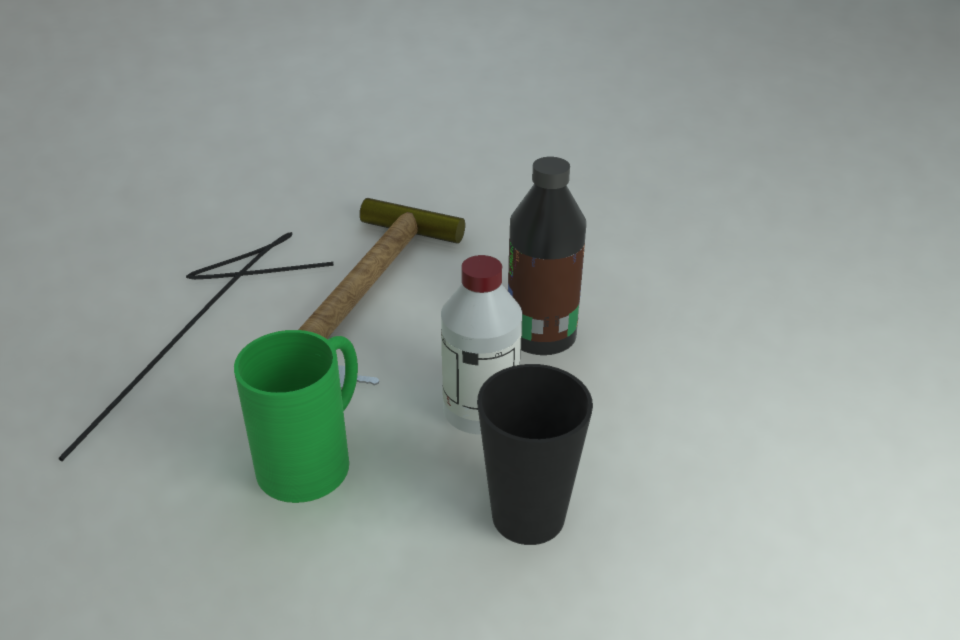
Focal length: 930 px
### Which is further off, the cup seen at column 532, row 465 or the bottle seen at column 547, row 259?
The bottle

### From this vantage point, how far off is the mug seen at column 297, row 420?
63.3 cm

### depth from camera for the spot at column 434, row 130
116.7 cm

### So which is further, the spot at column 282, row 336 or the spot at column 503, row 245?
The spot at column 503, row 245

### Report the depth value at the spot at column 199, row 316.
85.5 cm

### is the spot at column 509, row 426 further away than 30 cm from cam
Yep

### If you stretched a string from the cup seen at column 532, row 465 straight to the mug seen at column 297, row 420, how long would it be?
16.6 cm

